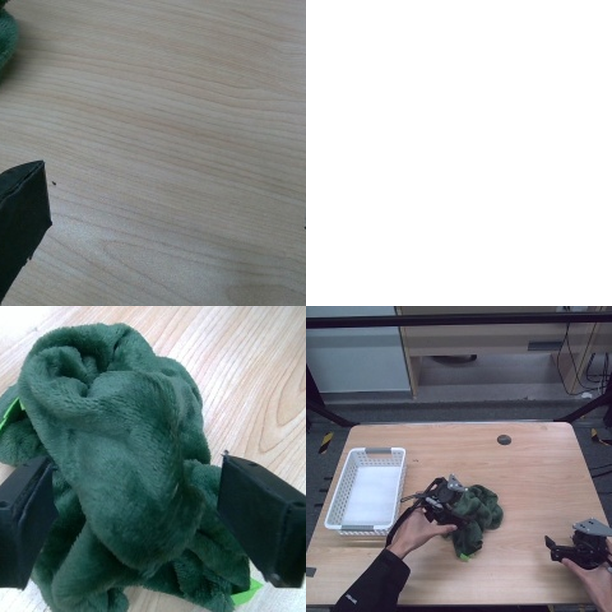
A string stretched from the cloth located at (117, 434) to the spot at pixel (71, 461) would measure 2.8 cm.
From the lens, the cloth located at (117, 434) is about 11.3 cm away.
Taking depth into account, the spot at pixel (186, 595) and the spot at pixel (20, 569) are 12.0 cm apart.
